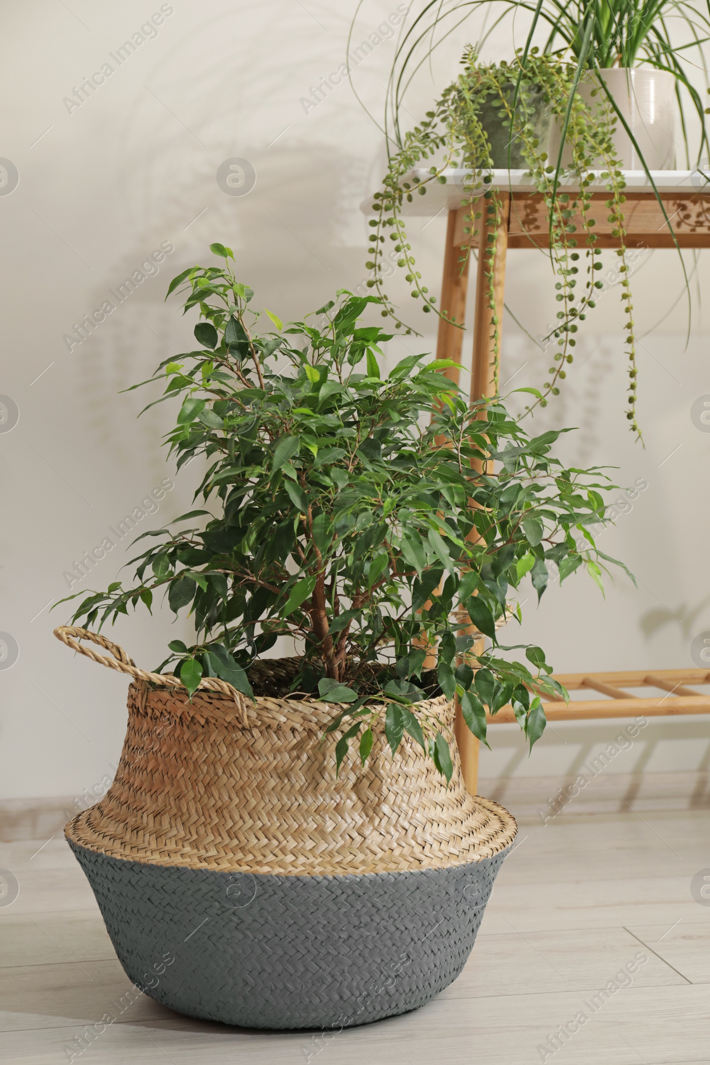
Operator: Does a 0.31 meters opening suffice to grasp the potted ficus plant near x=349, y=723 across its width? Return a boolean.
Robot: false
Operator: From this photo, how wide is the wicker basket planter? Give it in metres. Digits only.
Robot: 0.32
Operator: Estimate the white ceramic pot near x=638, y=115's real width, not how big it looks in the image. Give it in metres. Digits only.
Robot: 0.14
